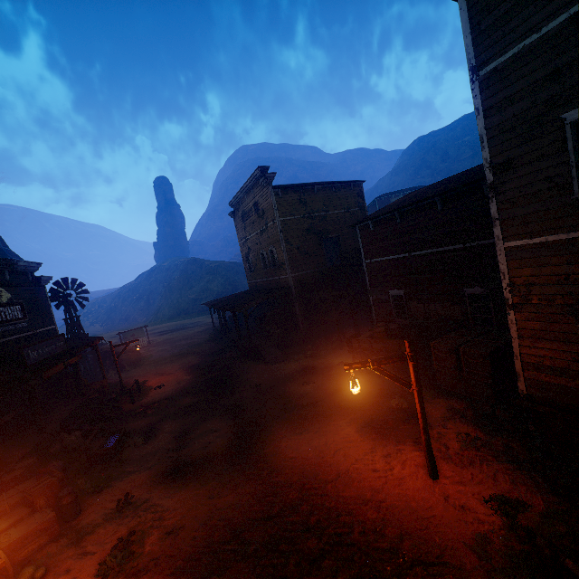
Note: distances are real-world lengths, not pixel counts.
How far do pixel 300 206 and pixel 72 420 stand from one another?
58.7 ft

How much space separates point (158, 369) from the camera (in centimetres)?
2233

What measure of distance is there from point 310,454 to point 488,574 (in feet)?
15.6

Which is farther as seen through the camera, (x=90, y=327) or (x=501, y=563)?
(x=90, y=327)

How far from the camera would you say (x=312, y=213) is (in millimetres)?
21344

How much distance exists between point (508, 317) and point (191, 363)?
20.3 meters

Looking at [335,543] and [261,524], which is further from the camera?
[261,524]

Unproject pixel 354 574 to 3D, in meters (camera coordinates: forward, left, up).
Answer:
(5.18, -1.16, -5.09)

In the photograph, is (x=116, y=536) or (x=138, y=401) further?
(x=138, y=401)

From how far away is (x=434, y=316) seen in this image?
12742mm

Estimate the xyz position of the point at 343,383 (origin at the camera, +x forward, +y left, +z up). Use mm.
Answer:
(13008, -2419, -4207)

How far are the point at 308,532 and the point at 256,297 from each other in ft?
51.7

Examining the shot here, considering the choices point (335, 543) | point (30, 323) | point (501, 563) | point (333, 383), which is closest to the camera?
point (501, 563)

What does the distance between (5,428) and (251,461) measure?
1155 cm

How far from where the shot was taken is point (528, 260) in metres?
6.68

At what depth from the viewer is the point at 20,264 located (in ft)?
50.6

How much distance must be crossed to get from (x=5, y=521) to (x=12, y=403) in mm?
7612

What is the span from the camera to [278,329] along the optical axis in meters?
20.0

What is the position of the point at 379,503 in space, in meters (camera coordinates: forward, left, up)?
(6.50, -2.02, -4.80)

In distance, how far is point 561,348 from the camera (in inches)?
256

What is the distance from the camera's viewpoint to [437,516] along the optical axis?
5.92 m

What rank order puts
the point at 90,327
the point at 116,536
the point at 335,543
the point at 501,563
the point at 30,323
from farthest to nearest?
the point at 90,327
the point at 30,323
the point at 116,536
the point at 335,543
the point at 501,563

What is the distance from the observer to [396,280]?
1427cm
